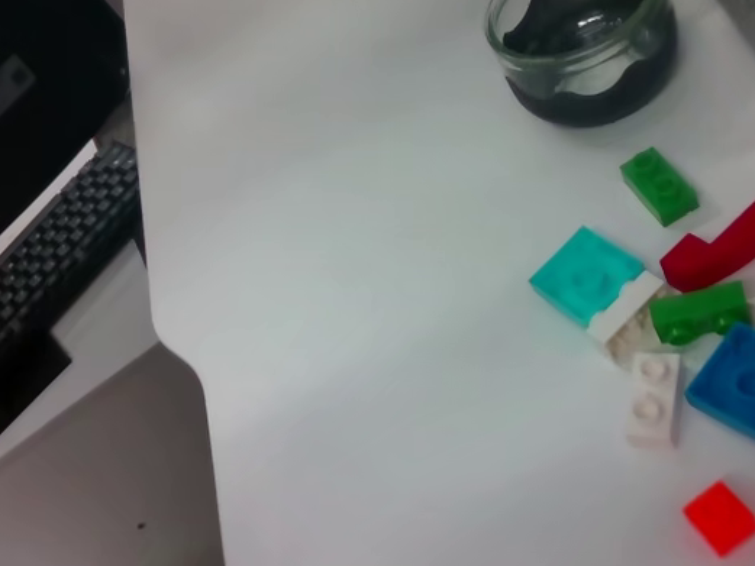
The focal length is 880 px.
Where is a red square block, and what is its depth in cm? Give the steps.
Location: (718, 514)
Edge pixels: (701, 535), (741, 501)
Size in pixels = sqrt((741 - 701)^2 + (535 - 501)^2) = 52 px
True size: about 1.6 cm
Distance = focal length * true size / size in pixels = 880 * 1.6 / 52 = 27.1 cm
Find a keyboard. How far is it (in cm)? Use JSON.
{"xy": [5, 356], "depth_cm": 81.1}
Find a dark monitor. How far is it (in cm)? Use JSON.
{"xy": [38, 44], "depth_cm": 72.5}
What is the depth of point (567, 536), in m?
0.296
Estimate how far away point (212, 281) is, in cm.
45.0
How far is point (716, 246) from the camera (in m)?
0.316
